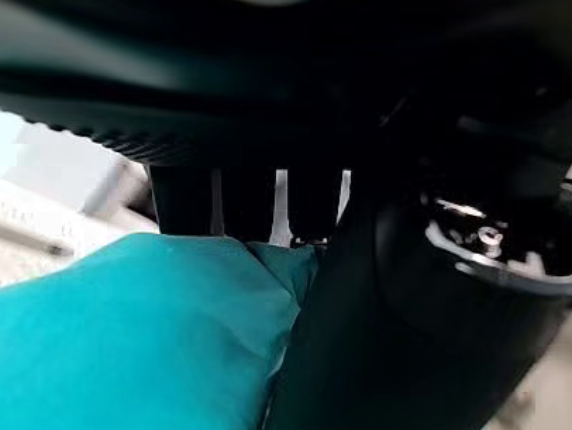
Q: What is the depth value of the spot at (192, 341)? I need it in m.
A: 0.09 m from the camera.
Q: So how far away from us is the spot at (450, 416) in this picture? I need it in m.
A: Around 0.07 m.
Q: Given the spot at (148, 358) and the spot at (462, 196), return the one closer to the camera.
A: The spot at (462, 196).
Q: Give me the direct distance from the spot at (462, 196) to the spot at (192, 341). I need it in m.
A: Roughly 0.06 m in a straight line.
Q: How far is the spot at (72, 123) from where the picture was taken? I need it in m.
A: The camera is 0.06 m from the spot at (72, 123).
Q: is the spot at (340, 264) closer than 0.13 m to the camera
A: yes
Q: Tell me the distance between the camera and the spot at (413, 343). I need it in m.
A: Approximately 0.06 m.
